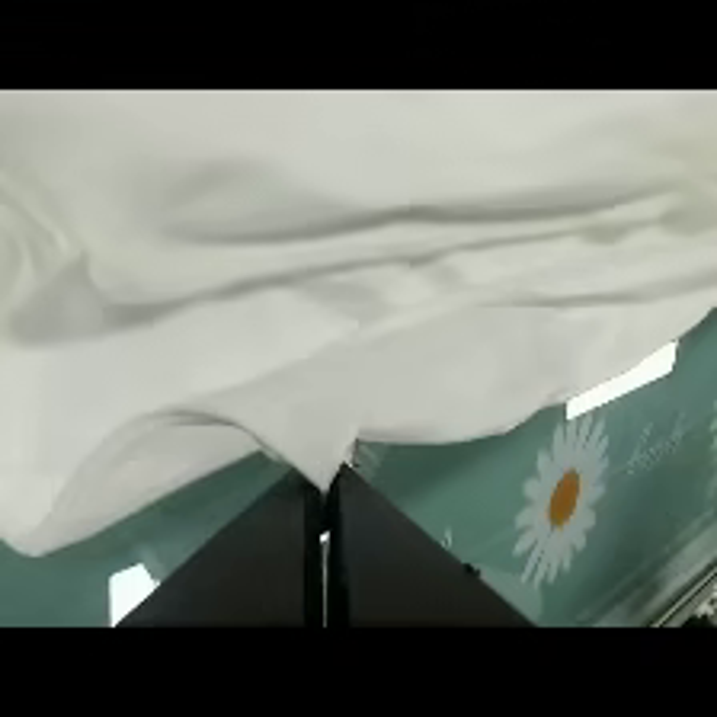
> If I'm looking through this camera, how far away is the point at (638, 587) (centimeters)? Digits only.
65.4
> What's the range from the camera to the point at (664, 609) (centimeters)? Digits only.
71.0
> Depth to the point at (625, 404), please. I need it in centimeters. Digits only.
55.9
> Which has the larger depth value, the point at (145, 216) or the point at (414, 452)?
point at (414, 452)
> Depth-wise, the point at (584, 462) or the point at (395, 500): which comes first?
point at (395, 500)
